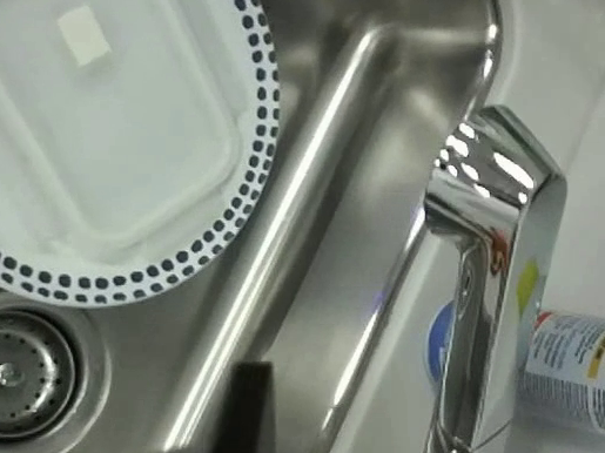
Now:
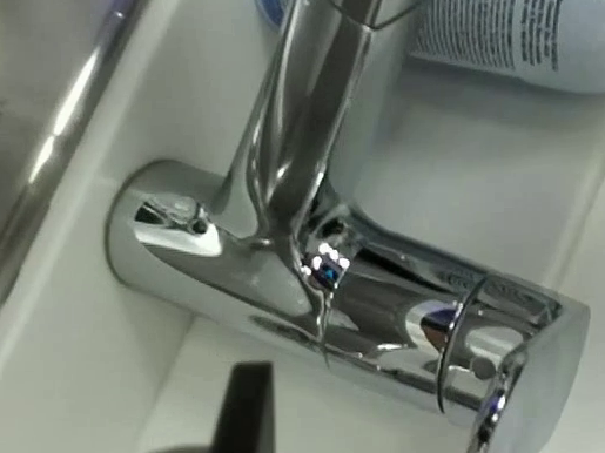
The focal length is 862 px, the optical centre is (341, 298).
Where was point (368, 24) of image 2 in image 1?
[472, 444]
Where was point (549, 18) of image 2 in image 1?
out of view
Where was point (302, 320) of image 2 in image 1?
out of view
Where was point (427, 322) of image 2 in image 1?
out of view
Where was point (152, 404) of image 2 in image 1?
out of view
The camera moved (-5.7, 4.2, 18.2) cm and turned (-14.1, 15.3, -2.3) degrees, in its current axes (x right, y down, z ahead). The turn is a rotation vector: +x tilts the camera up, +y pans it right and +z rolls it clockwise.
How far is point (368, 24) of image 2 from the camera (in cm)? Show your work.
Same point in image 1: (472, 444)
Lens distortion: small
Without the rotation = (472, 444) rotated by (14.1, -15.3, 2.3) degrees = (237, 229)
Disparity in y = 229 - 24 = 205 px
Pixels from centre = 229 - 298 = -69 px
Depth = (focal length · move down - pixels from centre · move ahead) / disparity = (862 · 4.2 - (-69) · 18.2) / 205 = (3620.4 - (-1255.8)) / 205 = 4876.2 / 205 = 23.8 cm
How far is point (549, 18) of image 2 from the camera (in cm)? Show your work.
Same point in image 1: out of view, so can't triangulate
Depth ≈ 30.8 cm
